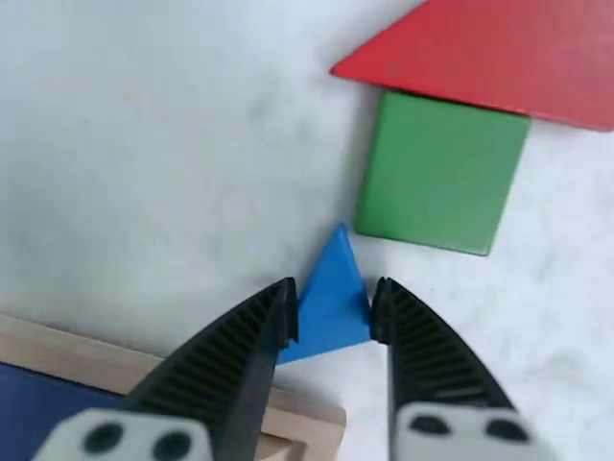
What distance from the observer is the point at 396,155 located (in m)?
0.116

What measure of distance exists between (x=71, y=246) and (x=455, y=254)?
11.9 centimetres

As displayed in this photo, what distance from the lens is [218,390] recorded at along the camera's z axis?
0.282 feet

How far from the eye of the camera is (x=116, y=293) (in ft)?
0.465

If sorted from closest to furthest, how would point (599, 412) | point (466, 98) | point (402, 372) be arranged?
1. point (402, 372)
2. point (466, 98)
3. point (599, 412)

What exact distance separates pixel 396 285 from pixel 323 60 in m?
0.064

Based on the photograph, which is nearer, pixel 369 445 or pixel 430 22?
pixel 430 22

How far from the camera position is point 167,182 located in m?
0.131

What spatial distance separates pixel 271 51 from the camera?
0.118 metres

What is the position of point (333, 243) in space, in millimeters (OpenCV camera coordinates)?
(9, 6, 122)

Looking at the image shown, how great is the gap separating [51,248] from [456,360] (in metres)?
0.124

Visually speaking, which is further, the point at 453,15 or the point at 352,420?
the point at 352,420

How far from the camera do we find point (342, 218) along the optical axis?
0.128 metres

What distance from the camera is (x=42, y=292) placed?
14.4 cm

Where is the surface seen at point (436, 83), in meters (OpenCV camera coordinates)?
(0.034, -0.036, 0.111)

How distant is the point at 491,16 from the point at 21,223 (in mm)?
147

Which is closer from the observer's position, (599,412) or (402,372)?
(402,372)

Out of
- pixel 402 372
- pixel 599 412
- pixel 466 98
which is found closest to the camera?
pixel 402 372

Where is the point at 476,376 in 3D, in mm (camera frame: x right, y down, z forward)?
(35, 31, 88)

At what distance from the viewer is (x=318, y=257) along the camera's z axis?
0.432 feet

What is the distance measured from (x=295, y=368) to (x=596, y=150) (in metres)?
0.108

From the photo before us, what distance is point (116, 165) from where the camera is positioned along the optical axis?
0.131 m

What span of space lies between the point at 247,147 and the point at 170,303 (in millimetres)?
57
